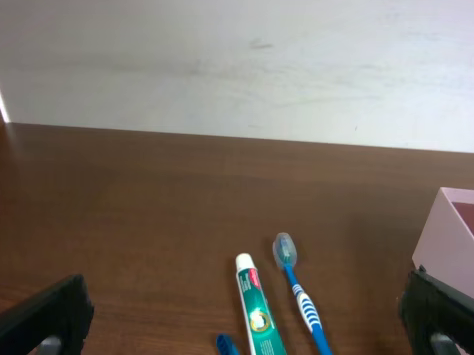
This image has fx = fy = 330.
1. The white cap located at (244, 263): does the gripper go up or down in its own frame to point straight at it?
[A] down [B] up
[A] down
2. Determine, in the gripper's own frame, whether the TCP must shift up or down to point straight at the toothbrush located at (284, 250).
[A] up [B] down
[B] down
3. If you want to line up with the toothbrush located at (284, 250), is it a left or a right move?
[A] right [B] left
[A] right
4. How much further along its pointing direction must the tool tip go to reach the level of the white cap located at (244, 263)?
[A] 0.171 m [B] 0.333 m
[A] 0.171 m
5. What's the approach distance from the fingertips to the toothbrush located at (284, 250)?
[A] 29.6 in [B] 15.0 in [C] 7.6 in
[C] 7.6 in
